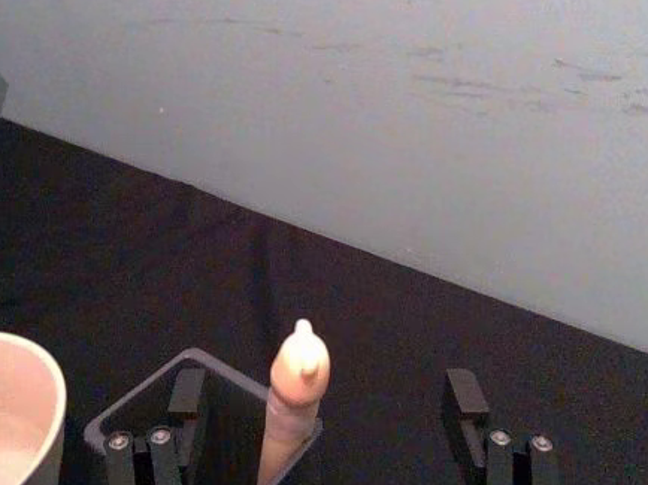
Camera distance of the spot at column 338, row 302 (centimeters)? about 45.1 centimeters
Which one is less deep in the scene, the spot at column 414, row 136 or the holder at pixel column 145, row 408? the holder at pixel column 145, row 408
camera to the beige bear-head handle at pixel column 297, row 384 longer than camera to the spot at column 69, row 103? no
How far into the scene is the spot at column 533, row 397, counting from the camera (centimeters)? about 37.6 centimeters
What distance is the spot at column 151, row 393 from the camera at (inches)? about 8.4 inches
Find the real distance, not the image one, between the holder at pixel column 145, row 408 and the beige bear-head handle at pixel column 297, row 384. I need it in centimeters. about 7.4 centimeters
